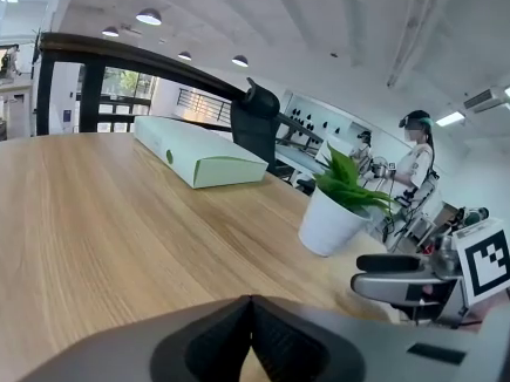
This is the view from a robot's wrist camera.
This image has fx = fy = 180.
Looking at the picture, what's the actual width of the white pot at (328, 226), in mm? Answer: I'd put it at 85 millimetres.
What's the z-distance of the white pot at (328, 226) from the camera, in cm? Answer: It's 25.5 centimetres away.
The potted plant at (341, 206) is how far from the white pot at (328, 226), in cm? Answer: approx 3.8 centimetres
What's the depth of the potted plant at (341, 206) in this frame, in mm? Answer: 235 millimetres or so.
